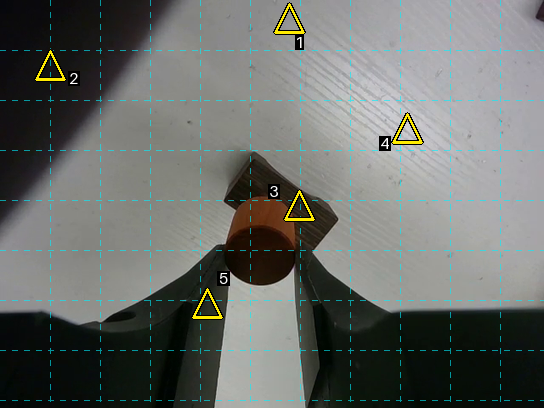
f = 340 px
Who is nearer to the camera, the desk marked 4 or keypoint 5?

Keypoint 5

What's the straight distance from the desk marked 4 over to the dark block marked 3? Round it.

0.08 m

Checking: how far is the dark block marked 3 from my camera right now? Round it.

0.19 m

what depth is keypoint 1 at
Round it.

0.18 m

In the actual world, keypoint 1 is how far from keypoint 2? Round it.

0.13 m

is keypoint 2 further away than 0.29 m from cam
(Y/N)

N

